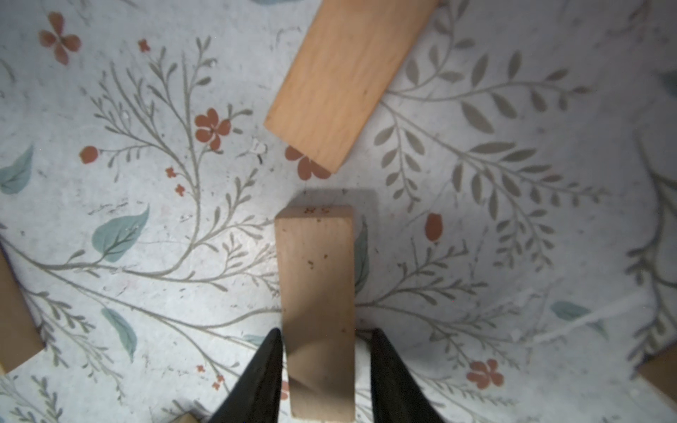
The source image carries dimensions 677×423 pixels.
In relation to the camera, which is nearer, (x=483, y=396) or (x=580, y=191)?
(x=580, y=191)

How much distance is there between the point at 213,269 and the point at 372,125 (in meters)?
0.079

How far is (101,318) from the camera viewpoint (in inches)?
4.17

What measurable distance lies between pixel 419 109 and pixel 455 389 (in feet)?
0.342

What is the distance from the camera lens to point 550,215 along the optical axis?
0.257 ft

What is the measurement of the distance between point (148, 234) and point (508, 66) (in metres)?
0.136

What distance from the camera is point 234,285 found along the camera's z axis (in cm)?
9.6

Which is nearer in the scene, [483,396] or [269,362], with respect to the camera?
[269,362]

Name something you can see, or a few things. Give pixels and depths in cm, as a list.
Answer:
- pale oblong block (317, 277): 7.6 cm

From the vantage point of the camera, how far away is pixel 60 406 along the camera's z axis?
0.399 feet

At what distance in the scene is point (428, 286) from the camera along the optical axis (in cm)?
8.8

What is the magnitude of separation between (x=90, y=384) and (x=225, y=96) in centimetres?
14.7

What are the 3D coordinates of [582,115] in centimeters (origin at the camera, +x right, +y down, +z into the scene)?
(7.7, -2.6, 7.1)

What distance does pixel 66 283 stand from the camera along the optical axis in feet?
0.339

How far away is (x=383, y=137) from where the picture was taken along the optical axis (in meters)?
0.077

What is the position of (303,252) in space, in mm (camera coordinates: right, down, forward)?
(-7, 14, 74)

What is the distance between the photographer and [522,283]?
0.085m
